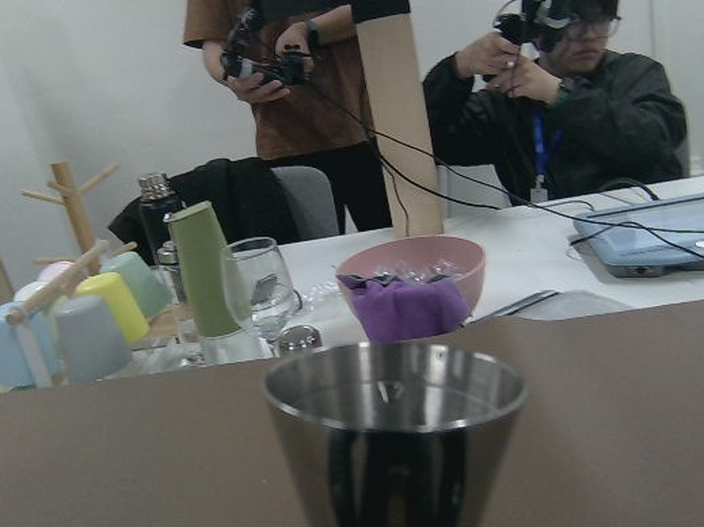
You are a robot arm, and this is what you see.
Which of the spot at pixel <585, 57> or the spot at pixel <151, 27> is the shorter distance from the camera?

The nearer one is the spot at pixel <585, 57>.

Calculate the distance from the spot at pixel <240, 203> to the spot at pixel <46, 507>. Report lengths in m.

I'd say 0.96 m.

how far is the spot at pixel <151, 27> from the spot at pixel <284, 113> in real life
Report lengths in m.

It's about 1.11 m.

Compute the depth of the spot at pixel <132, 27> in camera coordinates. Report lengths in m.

It's 2.38 m away.

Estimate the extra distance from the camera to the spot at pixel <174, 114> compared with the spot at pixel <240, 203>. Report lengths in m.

Just about 1.12 m.

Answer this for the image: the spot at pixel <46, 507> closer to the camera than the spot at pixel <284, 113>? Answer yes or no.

yes

